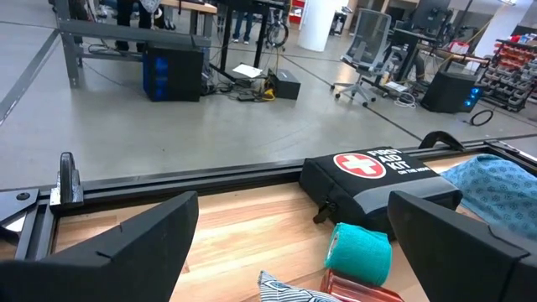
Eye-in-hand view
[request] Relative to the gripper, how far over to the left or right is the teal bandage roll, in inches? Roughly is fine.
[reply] right 3
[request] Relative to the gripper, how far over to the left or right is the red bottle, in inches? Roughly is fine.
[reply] right 2
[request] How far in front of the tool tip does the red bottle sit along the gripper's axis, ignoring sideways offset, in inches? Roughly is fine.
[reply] 3
